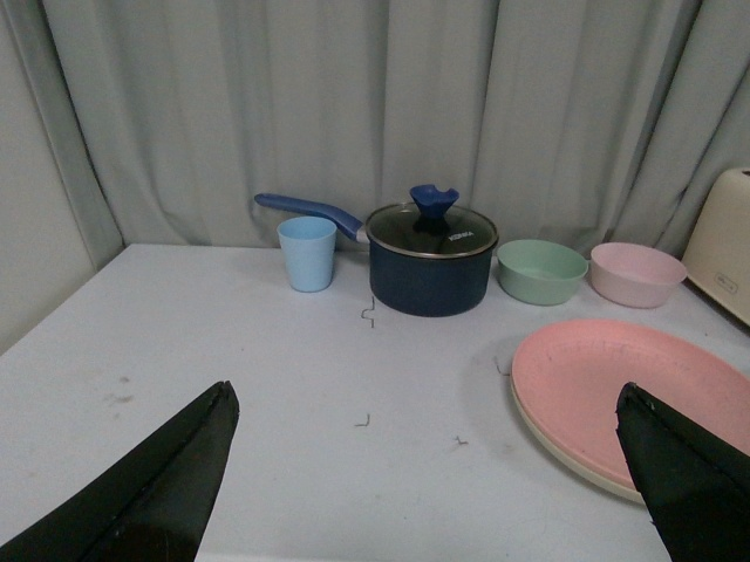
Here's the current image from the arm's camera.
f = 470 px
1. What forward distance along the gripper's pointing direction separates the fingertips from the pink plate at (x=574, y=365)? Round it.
12 in
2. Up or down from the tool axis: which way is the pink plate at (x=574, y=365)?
down
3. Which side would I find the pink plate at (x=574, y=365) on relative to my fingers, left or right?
right
